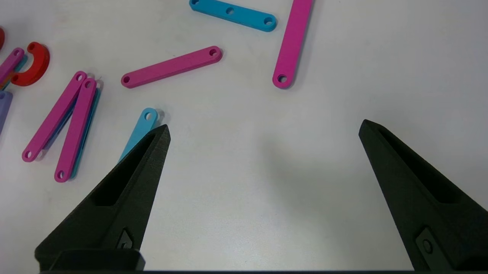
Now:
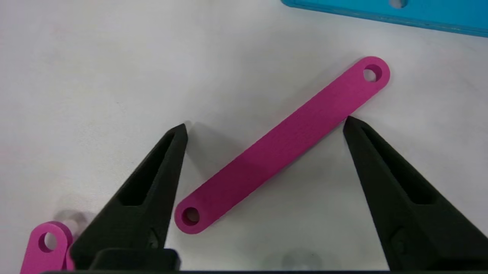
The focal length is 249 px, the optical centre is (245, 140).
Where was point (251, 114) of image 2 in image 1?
[163, 49]
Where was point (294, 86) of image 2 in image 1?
[182, 41]
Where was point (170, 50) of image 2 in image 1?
[146, 22]
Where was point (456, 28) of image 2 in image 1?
[248, 27]
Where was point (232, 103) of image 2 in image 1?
[159, 44]
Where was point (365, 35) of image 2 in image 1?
[215, 26]
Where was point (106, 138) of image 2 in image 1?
[112, 50]
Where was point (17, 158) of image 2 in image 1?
[82, 53]
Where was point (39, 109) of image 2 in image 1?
[95, 37]
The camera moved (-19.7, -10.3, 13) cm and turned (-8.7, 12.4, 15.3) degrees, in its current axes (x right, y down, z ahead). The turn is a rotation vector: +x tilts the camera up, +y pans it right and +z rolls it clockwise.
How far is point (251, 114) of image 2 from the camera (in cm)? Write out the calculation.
Match in image 1: (163, 49)
Lens distortion: small
Without the rotation = (163, 49) rotated by (8.7, -12.4, -15.3) degrees = (58, 28)
Shift in x = 58 − 251 = -193 px
Pixels from centre = 58 − 245 = -187 px
Depth = (focal length × move right − pixels from centre × move ahead) ÷ shift = (249 × (-19.7) − (-187) × 13) ÷ (-193) = (-4905.3 − (-2431)) ÷ (-193) = -2474.3 ÷ (-193) = 12.8 cm
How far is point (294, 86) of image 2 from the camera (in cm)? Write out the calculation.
Match in image 1: (182, 41)
Lens distortion: small
Without the rotation = (182, 41) rotated by (8.7, -12.4, -15.3) degrees = (78, 14)
Shift in x = 78 − 294 = -216 px
Pixels from centre = 78 − 245 = -167 px
Depth = (focal length × move right − pixels from centre × move ahead) ÷ shift = (249 × (-19.7) − (-167) × 13) ÷ (-216) = (-4905.3 − (-2171)) ÷ (-216) = -2734.3 ÷ (-216) = 12.7 cm
